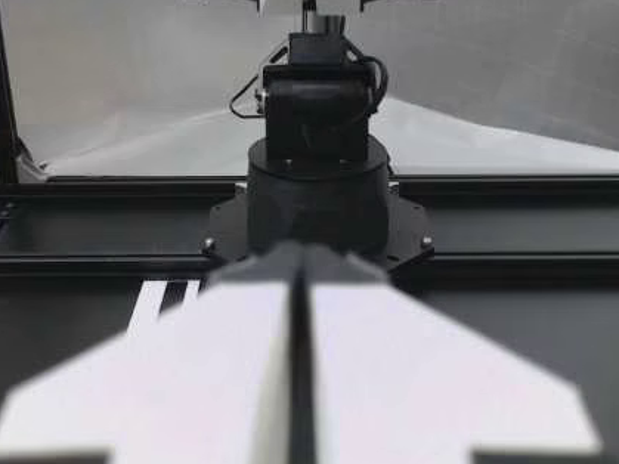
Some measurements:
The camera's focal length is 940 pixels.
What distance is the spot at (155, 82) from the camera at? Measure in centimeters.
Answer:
It's 99.4 cm away.
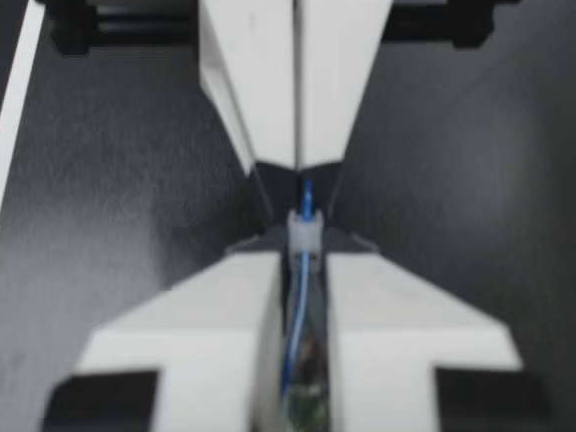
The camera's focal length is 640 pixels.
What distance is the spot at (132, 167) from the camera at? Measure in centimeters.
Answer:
It's 32.2 cm away.
